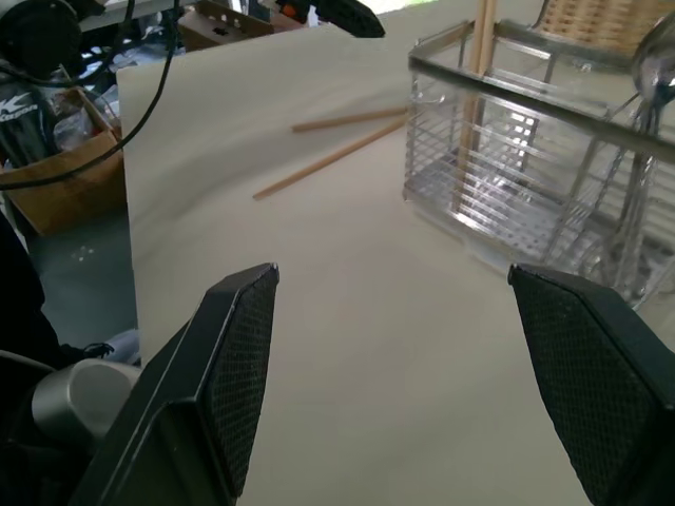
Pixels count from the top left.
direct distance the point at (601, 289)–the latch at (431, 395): not visible
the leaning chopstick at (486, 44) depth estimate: 299 millimeters
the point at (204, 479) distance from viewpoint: 63 millimeters
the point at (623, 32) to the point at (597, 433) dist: 637 millimeters
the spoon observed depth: 208 millimeters
